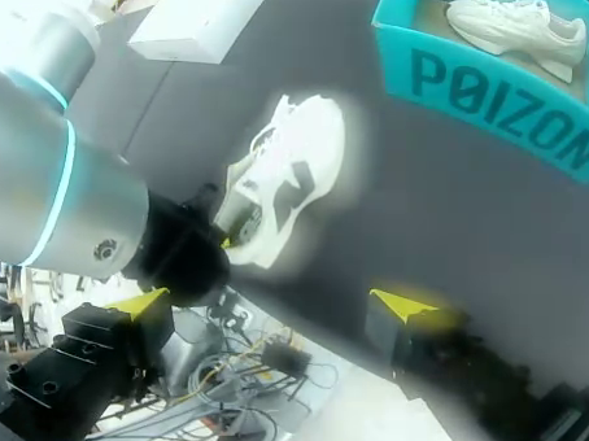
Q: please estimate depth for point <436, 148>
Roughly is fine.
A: 36 centimeters.
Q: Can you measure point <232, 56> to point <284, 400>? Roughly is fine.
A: 117 centimeters.
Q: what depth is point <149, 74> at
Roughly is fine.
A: 67 centimeters.
